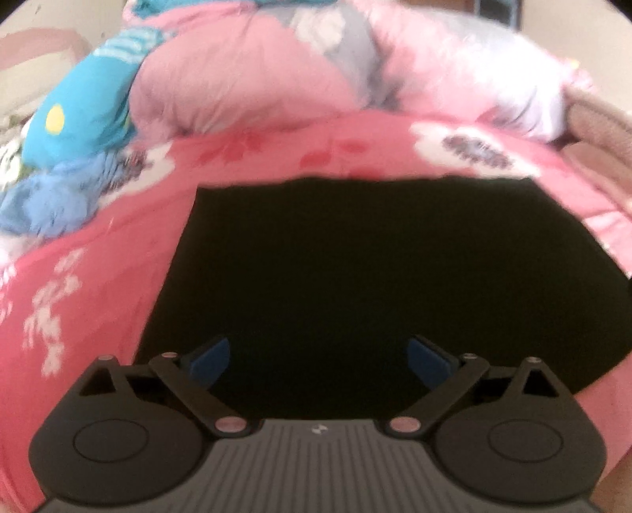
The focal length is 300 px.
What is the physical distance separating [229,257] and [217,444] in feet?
0.639

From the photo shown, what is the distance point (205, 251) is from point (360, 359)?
156 millimetres

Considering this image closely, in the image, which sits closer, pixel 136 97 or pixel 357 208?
pixel 357 208

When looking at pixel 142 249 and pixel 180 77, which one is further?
pixel 180 77

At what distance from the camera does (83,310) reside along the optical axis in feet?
0.627

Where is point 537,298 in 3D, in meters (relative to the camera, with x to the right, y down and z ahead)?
(0.187, 0.024, 0.199)

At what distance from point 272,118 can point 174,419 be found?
0.480 m

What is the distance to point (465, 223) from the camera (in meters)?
0.273

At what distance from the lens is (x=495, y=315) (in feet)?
0.631

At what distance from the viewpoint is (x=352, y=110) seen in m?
0.504

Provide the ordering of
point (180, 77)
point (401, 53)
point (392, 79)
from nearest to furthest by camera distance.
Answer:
point (180, 77), point (401, 53), point (392, 79)

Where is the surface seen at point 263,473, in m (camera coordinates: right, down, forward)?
(-0.010, 0.039, 0.046)

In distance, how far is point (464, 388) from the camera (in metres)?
0.074

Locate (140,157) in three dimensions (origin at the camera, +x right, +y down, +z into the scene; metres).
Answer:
(-0.311, -0.199, 0.423)

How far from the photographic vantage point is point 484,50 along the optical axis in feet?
1.255

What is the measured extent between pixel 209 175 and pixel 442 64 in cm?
45.6

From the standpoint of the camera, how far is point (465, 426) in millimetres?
56

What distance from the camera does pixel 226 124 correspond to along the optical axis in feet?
1.409

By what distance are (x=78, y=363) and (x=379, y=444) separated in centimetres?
21.9

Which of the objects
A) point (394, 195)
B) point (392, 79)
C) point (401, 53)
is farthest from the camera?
point (392, 79)

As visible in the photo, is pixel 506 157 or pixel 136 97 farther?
pixel 506 157

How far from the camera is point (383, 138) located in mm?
448

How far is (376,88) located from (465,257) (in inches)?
17.46
